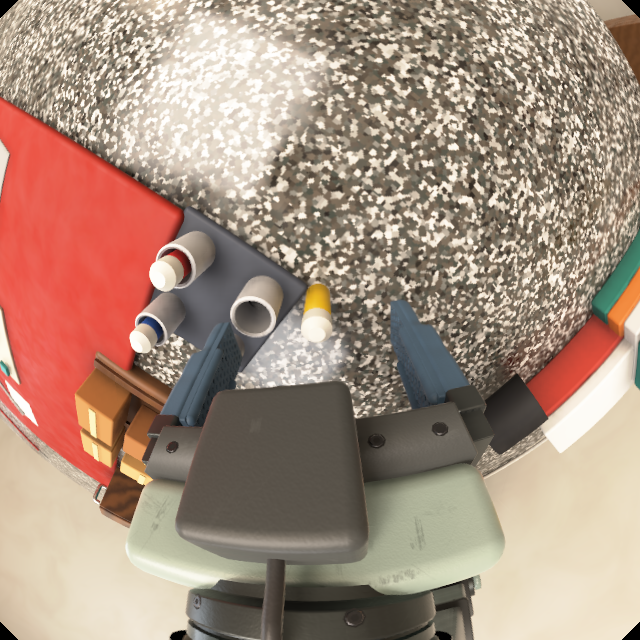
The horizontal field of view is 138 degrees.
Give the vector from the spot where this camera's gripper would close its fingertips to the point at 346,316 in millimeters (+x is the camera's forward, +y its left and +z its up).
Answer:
(53, -26, 10)

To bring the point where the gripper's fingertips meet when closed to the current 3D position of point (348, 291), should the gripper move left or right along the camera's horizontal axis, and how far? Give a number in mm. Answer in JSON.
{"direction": "right", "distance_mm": 27}

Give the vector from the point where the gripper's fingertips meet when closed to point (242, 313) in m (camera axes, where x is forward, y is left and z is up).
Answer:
(0.020, 0.049, 0.011)

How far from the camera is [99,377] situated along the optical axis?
0.719ft

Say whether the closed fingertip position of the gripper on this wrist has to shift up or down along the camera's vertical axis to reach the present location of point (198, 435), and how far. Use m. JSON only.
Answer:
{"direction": "down", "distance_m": 0.029}

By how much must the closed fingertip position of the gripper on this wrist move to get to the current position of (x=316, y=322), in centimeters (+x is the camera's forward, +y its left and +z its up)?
(-0.5, -0.3, 0.5)

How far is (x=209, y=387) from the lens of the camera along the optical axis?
0.361ft

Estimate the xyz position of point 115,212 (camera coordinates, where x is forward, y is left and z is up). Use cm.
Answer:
(15.0, 15.8, 8.3)

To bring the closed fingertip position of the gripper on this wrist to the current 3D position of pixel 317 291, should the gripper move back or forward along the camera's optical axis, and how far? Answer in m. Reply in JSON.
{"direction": "forward", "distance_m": 0.027}

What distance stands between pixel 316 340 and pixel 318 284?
0.179ft

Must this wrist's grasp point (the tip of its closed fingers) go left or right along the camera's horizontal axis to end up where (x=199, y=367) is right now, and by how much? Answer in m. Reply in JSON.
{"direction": "left", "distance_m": 0.052}

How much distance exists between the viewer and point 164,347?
23.2cm

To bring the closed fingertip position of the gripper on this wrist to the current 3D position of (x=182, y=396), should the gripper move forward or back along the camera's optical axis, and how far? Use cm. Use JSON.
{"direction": "back", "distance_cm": 5.9}

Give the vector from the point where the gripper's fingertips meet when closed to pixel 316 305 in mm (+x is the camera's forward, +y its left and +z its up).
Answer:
(9, -3, 16)

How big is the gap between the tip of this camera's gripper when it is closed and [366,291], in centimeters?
6.5

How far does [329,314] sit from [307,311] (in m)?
0.014

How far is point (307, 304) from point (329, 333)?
2.8 cm

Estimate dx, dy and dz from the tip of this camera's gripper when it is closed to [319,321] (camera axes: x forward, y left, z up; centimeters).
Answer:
(-0.5, -0.5, 0.6)

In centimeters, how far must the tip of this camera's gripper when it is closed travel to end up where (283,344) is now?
7.5

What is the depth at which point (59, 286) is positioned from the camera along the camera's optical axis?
180 millimetres
